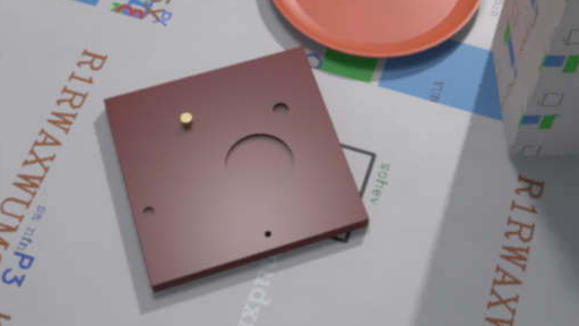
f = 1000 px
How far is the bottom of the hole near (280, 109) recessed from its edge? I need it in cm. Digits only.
0.4
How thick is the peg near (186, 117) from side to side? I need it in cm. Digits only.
0.7
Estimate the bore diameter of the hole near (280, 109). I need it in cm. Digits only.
1.1
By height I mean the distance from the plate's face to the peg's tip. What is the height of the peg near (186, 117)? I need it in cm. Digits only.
0.7
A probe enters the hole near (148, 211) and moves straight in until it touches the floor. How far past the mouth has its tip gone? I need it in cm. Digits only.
0.3
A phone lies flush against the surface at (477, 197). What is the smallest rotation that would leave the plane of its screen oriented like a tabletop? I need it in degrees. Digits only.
0
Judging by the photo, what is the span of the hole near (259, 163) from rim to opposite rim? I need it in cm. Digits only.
4.6
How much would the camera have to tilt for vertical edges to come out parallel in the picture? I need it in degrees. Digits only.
63
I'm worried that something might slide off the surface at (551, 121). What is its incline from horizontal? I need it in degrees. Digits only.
90
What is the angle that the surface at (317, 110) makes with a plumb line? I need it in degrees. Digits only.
90
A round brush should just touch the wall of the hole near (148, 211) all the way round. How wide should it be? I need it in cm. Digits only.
0.7
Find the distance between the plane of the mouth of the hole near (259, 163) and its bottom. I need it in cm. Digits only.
0.4
